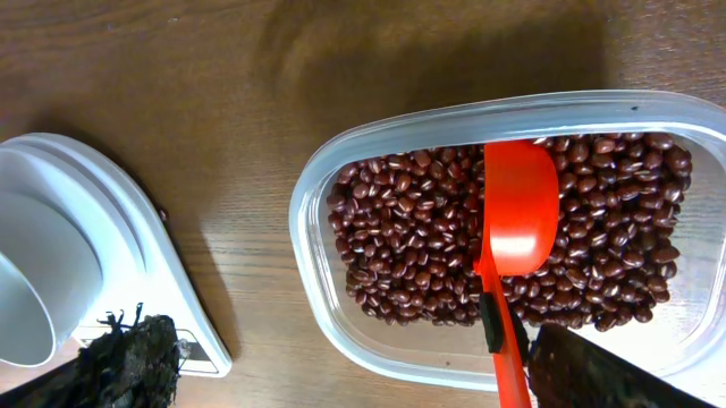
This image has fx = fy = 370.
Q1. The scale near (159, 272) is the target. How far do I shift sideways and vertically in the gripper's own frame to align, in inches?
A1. 5.7 left; 3.2 down

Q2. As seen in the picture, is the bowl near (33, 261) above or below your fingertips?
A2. above

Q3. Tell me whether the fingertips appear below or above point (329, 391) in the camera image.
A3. above

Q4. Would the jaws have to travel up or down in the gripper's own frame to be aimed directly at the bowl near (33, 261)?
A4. down

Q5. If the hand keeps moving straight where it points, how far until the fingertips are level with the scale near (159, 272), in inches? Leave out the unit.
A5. 5.7

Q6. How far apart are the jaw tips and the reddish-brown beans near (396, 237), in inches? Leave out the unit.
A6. 2.9

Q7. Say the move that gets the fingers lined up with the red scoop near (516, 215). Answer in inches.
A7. 2.2 right; 0.5 up

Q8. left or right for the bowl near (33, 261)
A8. left

